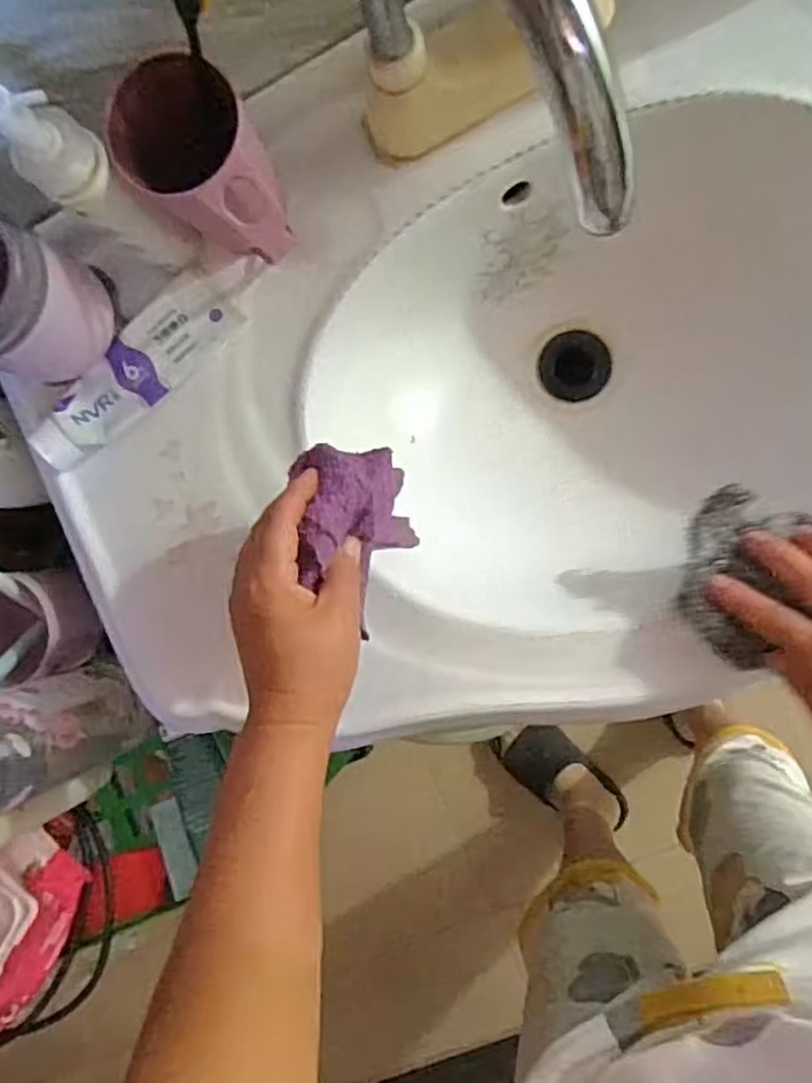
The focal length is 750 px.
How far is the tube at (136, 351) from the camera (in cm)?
51.3
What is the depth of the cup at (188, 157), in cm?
45.4
